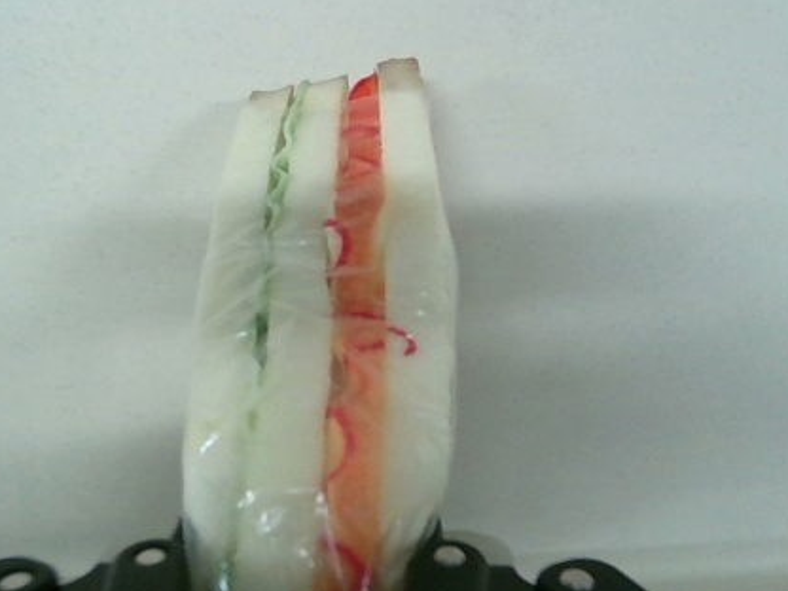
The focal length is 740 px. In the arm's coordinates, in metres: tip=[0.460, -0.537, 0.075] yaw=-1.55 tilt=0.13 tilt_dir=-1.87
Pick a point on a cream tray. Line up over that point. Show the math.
Cream tray: at (677, 80)
Going straight down, the gripper lands at: (323, 497)
Gap right in the image ≈ 0.109 m
Gap up in the image ≈ 0.092 m
Image right, in the arm's axes = (cos(yaw), sin(yaw)) = (cos(-1.55), sin(-1.55)) = (0.021, -1.000)
Image up, in the arm's axes = (-sin(yaw), cos(yaw)) = (1.000, 0.021)
Move = gap right × image right + gap up × image up = 0.109 × (0.021, -1.000) + 0.092 × (1.000, 0.021) = (0.094, -0.107) m
Target = tip + move = (0.460, -0.537) + (0.094, -0.107) = (0.554, -0.644) m
Distance to move = √(0.094² + (-0.107)²) = 0.142 m
Already lined up (within 0.02 m)? 0.142 ≥ 0.02, so no
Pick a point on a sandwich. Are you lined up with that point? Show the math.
Sandwich: at (319, 385)
Going straight down, the gripper lands at: (323, 497)
Gap right in the image ≈ -0.002 m
Gap up in the image ≈ 0.038 m
Image right, in the arm's axes = (cos(yaw), sin(yaw)) = (cos(-1.55), sin(-1.55)) = (0.021, -1.000)
Image up, in the arm's axes = (-sin(yaw), cos(yaw)) = (1.000, 0.021)
Move = gap right × image right + gap up × image up = -0.002 × (0.021, -1.000) + 0.038 × (1.000, 0.021) = (0.038, 0.003) m
Target = tip + move = (0.460, -0.537) + (0.038, 0.003) = (0.498, -0.534) m
Distance to move = √(0.038² + 0.003²) = 0.038 m
Lined up (within 0.02 m)? 0.038 ≥ 0.02, so no
